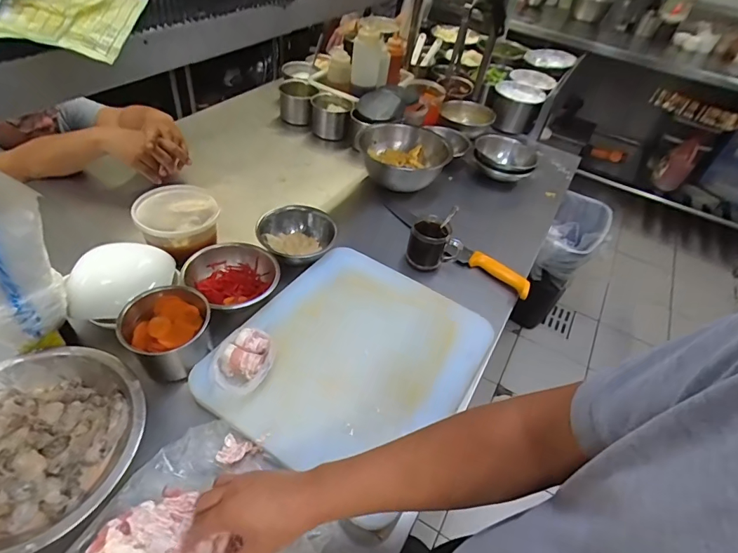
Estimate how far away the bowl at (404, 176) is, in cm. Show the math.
Edge pixels: (358, 149), (452, 149)
Actual span ≈ 23.7 cm
Span in the image = 452 - 358 = 94 px
Focal length ≈ 430 px
Depth = focal length · actual span / span in the image = 430 · 23.7 / 94 = 108.4 cm
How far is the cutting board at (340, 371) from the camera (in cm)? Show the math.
Edge pixels: (264, 448), (443, 295)
Actual span ≈ 37.0 cm
Span in the image = √((443 - 264)² + (448 - 295)²) = 235 px
Depth = focal length · actual span / span in the image = 430 · 37.0 / 235 = 67.7 cm
